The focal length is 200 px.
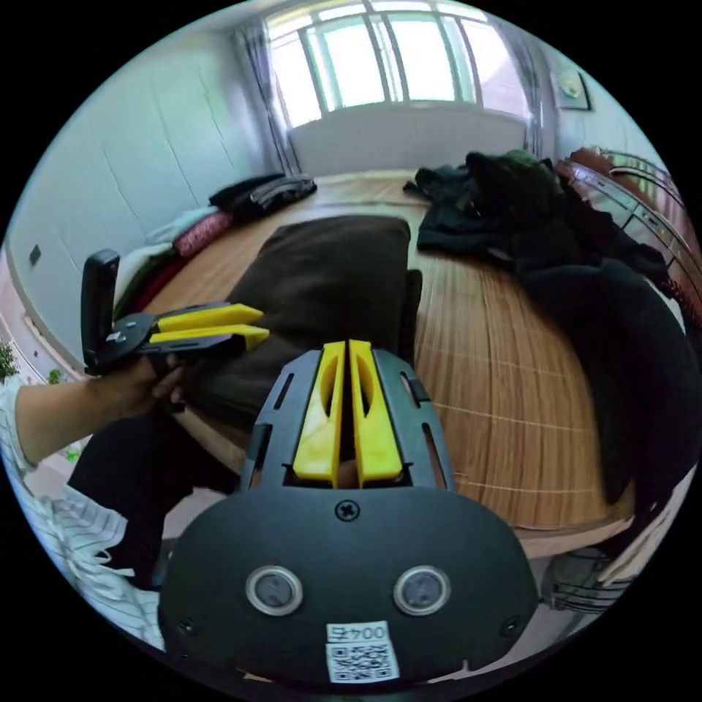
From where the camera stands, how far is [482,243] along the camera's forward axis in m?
0.338

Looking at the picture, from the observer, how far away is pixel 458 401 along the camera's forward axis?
0.209 meters

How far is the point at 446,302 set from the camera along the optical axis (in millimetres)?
302

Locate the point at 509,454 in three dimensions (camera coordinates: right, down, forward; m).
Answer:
(0.162, 0.101, 0.160)

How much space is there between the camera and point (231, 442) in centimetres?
22.4

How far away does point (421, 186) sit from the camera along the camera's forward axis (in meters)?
0.584

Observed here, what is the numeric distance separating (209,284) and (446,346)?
0.638 metres

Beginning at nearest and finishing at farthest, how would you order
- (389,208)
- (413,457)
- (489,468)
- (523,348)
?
(413,457), (489,468), (523,348), (389,208)

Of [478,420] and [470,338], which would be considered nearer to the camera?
[478,420]

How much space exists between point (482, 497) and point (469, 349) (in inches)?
7.07

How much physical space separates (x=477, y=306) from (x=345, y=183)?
129.1cm

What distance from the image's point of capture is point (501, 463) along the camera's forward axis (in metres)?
0.158

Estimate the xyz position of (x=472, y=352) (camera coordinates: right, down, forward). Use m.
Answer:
(0.156, -0.007, 0.242)

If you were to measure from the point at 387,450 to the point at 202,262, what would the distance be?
0.978m

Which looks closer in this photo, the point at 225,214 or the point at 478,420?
the point at 478,420

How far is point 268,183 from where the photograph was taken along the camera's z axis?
29.03 inches

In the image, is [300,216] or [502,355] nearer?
[502,355]

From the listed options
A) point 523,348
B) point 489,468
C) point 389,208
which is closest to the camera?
point 489,468

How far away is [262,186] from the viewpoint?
71.8 centimetres

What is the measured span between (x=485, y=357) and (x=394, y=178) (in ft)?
4.250

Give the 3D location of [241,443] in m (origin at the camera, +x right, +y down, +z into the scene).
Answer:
(-0.139, 0.107, 0.218)

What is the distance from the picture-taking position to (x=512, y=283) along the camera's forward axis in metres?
0.306

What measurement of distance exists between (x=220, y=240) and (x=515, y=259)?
3.855 feet
